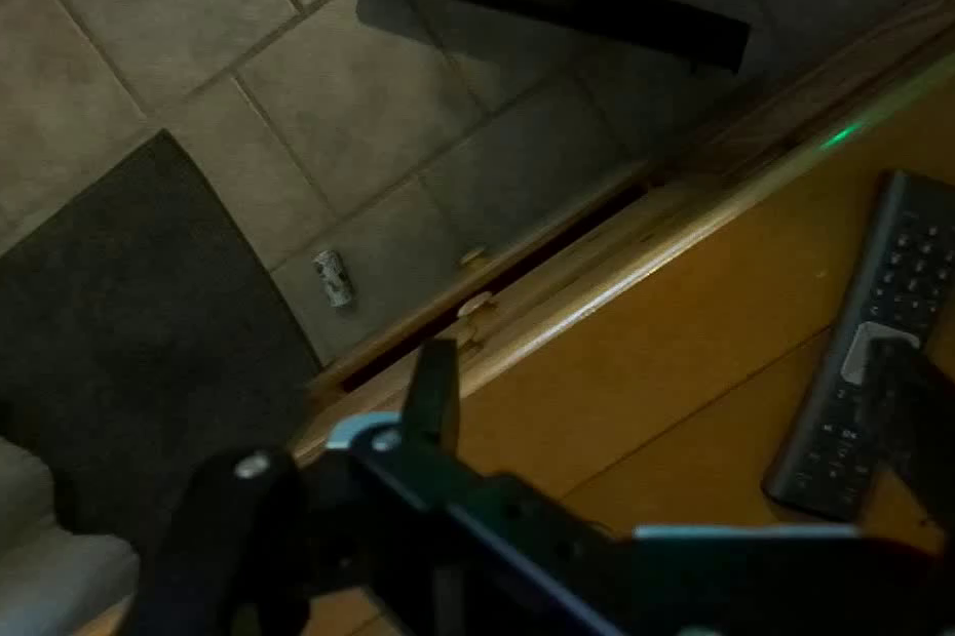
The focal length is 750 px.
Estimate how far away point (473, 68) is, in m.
1.198
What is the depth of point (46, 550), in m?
1.188
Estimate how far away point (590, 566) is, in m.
0.081
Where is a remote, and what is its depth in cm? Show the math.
Pixel: (929, 211)
Edge pixels: (806, 512), (939, 183)
Apparent size = sqrt((939 - 806)**2 + (512 - 183)**2) = 355 px
True size ~ 18.5 cm
Depth = focal length * true size / apparent size = 750 * 18.5 / 355 = 39.1 cm
